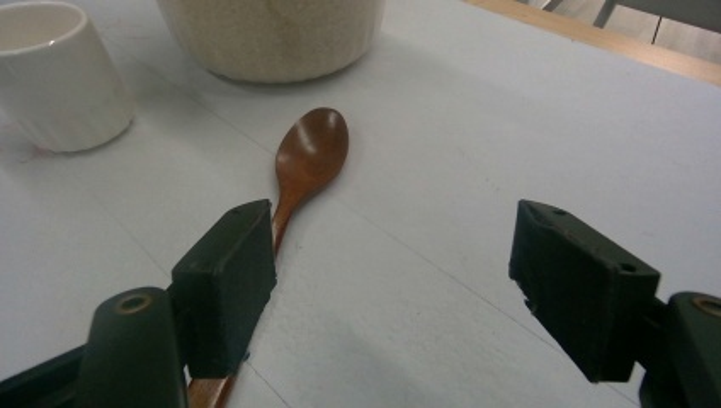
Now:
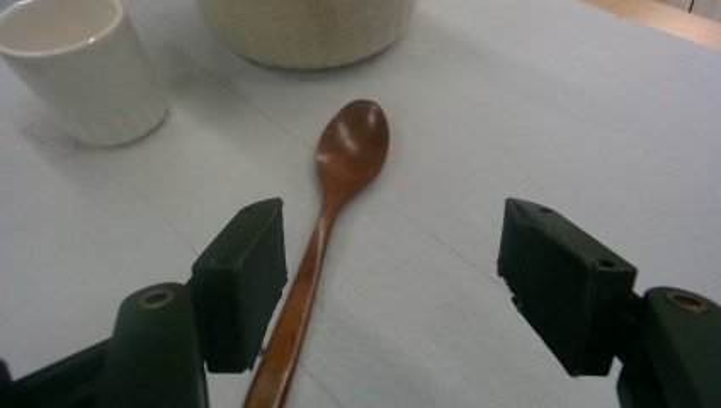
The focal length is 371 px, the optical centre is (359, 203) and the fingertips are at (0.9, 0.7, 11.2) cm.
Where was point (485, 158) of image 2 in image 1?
[444, 163]
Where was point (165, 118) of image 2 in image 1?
[129, 127]
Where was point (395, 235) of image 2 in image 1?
[351, 234]
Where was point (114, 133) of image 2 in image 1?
[74, 138]
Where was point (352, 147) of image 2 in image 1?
[311, 149]
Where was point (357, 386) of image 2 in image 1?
[305, 383]
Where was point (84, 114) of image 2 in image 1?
[41, 117]
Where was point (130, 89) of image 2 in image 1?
[91, 94]
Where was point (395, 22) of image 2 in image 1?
[357, 39]
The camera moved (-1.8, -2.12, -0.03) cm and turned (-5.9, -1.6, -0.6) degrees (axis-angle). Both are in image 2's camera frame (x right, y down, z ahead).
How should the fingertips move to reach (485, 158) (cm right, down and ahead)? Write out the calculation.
Match in image 1: (444, 163)
Lens distortion: small
With the camera's turn undone = (444, 163) rotated by (5.9, 1.6, 0.6) degrees = (457, 124)
Disparity in y = 124 - 158 = -34 px
Pixels from centre = 124 - 203 = -79 px
Depth = (focal length * move down - pixels from centre * move ahead) / disparity = (371 * (-2.12) - (-79) * (-0.03)) / (-34) = (-786.52 - 2.37) / (-34) = -788.89 / (-34) = 23.2 cm
Right of the camera = (x - centre x) * depth / focal length = (485 - 359) * 23.2 / 371 = 7.9 cm
Down from the camera = (y - centre y) * depth / focal length = (158 - 203) * 23.2 / 371 = -2.8 cm
Offset = (right, down, depth) - fingertips = (7.9, -2.8, 23.2) - (0.9, 0.7, 11.2) = (7.0, -3.5, 12.0) cm
Between the fingers? no
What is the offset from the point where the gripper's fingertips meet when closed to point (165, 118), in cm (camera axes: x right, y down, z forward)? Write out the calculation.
Match in image 1: (129, 127)
Lens distortion: small
With the camera's turn undone = (129, 127) rotated by (5.9, 1.6, 0.6) degrees = (138, 85)
Disparity in y = 85 - 118 = -33 px
Pixels from centre = 85 - 203 = -118 px
Depth = (focal length * move down - pixels from centre * move ahead) / disparity = (371 * (-2.12) - (-118) * (-0.03)) / (-33) = (-786.52 - 3.54) / (-33) = -790.06 / (-33) = 23.9 cm
Right of the camera: about -12.6 cm
Down from the camera: about -5.6 cm
Offset = (right, down, depth) - fingertips = (-12.6, -5.6, 23.9) - (0.9, 0.7, 11.2) = (-13.5, -6.3, 12.7) cm
Between the fingers? no
